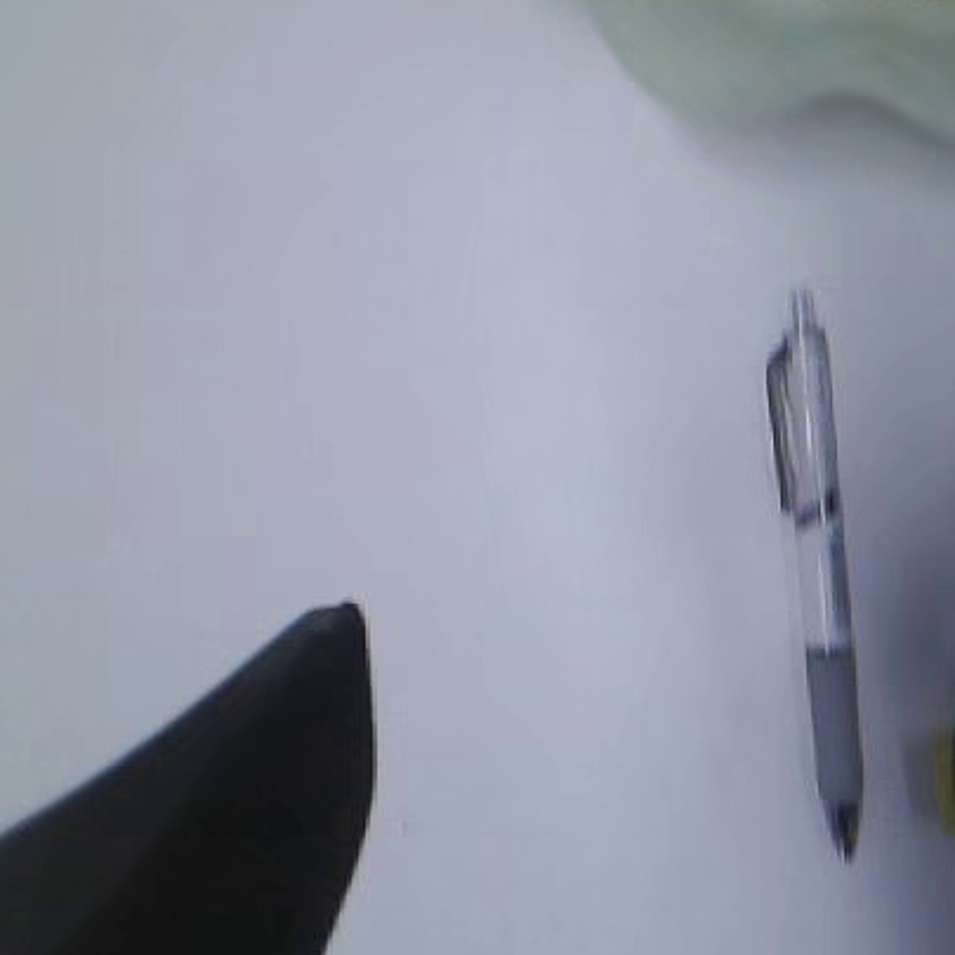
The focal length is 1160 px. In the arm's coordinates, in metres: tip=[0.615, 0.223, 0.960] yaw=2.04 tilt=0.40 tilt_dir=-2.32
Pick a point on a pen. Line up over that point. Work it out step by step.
Pen: pixel (800, 385)
Spot straight below the gripper: (746, 508)
Gap right in the picture ~ 0.014 m
Gap up in the picture ~ 0.032 m
Picture right, in the arm's axes = (cos(yaw), sin(yaw)) = (cos(2.04), sin(2.04)) = (-0.452, 0.892)
Picture up, in the arm's axes = (-sin(yaw), cos(yaw)) = (-0.892, -0.452)
Move = gap right * picture right + gap up * picture up = 0.014 * (-0.452, 0.892) + 0.032 * (-0.892, -0.452) = (-0.035, -0.002) m
New position = tip + move = (0.615, 0.223) + (-0.035, -0.002) = (0.580, 0.221) m
Length of the move = sqrt((-0.035)**2 + (-0.002)**2) = 0.035 m
Lined up before the move (within 0.02 m)? 0.035 >= 0.02, so no
